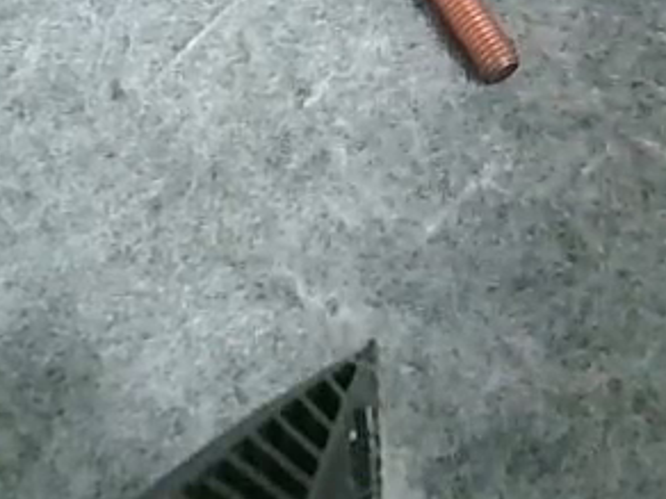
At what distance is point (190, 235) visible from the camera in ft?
0.648

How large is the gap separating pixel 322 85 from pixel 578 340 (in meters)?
0.075

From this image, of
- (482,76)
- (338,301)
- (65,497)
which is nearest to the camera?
(65,497)

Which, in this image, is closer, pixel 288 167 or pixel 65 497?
pixel 65 497

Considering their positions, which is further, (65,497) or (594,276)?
(594,276)

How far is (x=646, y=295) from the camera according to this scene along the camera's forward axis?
7.99 inches

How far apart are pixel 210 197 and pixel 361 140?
0.033 metres

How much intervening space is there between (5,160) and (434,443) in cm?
9.5

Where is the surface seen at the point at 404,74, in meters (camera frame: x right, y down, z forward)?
(0.015, -0.038, 0.221)

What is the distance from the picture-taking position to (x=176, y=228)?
198mm

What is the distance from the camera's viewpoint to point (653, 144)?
0.220 meters

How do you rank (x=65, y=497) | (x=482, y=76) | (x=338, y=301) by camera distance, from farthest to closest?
1. (x=482, y=76)
2. (x=338, y=301)
3. (x=65, y=497)

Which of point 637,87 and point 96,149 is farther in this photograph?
point 637,87

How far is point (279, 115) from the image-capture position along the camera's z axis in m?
0.212

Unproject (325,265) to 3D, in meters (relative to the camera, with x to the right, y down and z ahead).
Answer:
(-0.001, 0.003, 0.198)

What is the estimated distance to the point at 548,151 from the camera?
21.6 centimetres

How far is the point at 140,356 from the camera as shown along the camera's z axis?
0.610 ft

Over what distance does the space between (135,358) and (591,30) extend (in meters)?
0.127

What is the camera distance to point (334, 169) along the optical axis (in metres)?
0.208

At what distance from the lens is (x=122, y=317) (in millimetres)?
189

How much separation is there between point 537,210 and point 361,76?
4.8 centimetres

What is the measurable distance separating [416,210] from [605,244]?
4.0cm

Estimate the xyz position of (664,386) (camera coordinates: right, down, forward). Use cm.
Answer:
(6.4, 2.7, 19.4)
